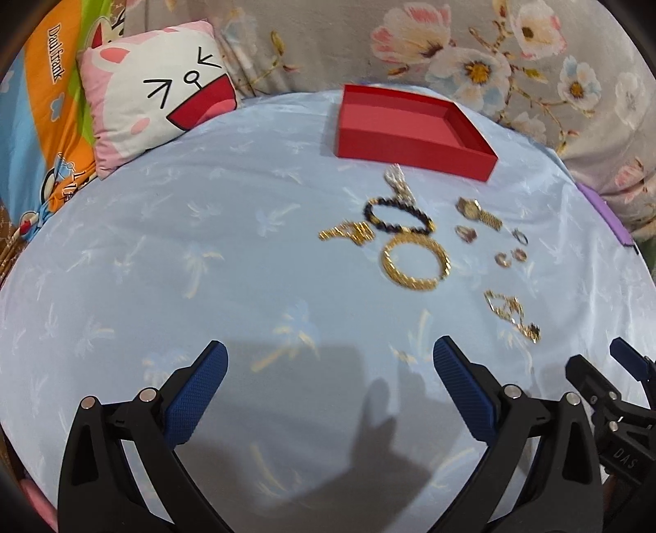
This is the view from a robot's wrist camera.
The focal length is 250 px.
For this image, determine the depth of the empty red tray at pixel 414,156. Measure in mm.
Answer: 313
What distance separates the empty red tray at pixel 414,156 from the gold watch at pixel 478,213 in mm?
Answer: 124
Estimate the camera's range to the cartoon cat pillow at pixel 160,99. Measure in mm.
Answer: 322
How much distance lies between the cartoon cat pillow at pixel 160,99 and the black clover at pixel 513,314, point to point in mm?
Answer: 620
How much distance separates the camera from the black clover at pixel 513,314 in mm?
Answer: 171
